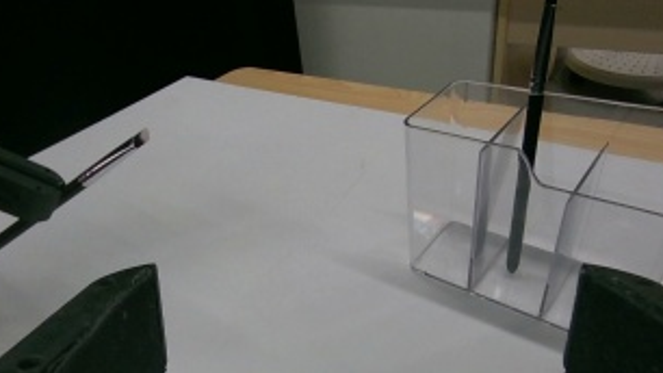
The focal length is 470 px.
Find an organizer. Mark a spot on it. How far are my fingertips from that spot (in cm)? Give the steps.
Where the fingertips would meet: at (359, 283), depth ≈ 11.2 cm
Organizer: at (620, 168), depth ≈ 23.4 cm
Ahead = object depth - fingertip depth = 23.4 - 11.2 = 12.2 cm
Right of the fingertips ≈ 14.0 cm
Down from the fingertips ≈ -5.0 cm
Distance = √(ahead² + right² + down²) = √(12.2² + 14.0² + (-5.0)²) = 19.2 cm
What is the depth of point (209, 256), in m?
0.341
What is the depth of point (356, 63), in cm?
167.8
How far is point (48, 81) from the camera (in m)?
1.182
